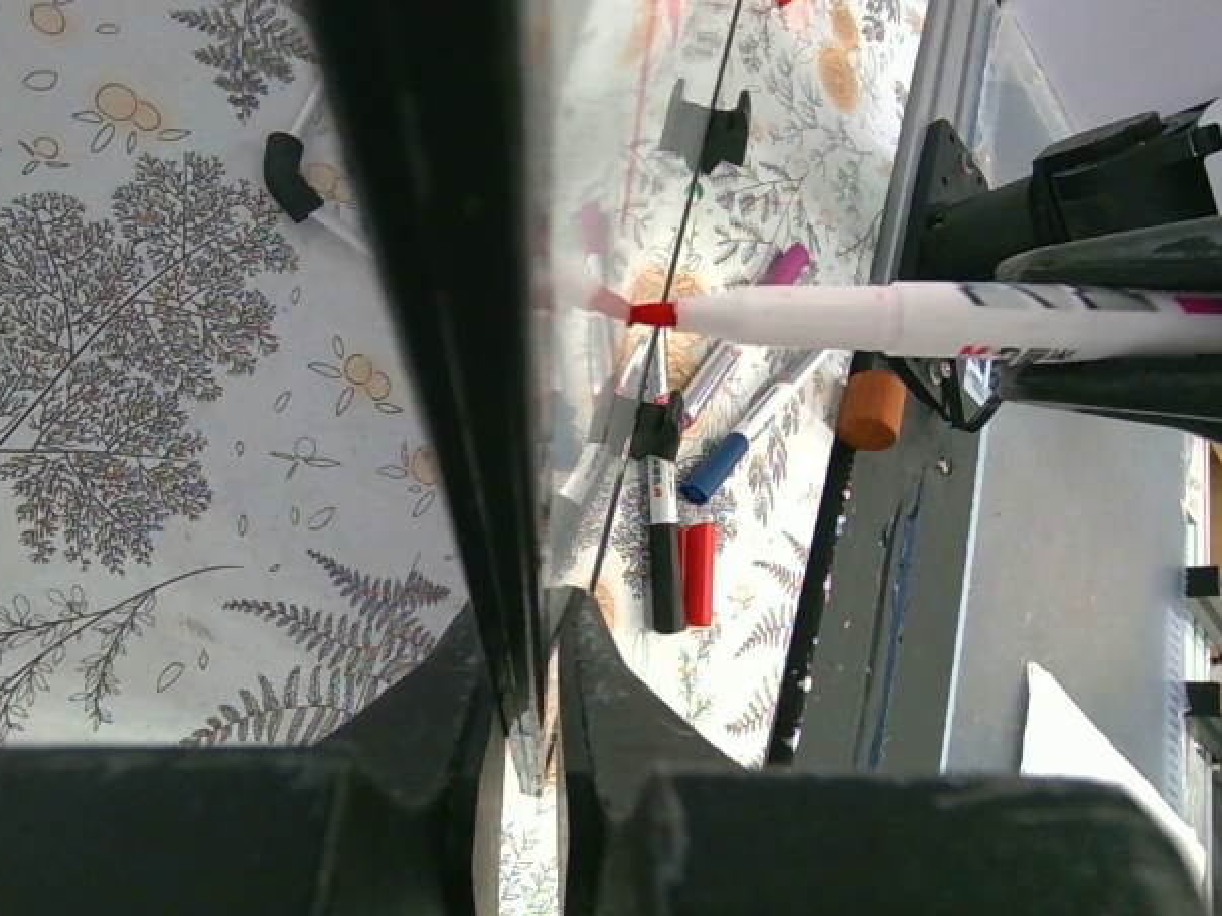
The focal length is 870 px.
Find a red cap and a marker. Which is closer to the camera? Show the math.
Red cap: pixel (701, 534), depth: about 34.4 cm
Marker: pixel (1005, 323), depth: about 11.2 cm
Comparison: 11.2 < 34.4
Answer: marker
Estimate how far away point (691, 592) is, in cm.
33.9
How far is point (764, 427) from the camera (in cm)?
39.6
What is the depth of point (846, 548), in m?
0.423
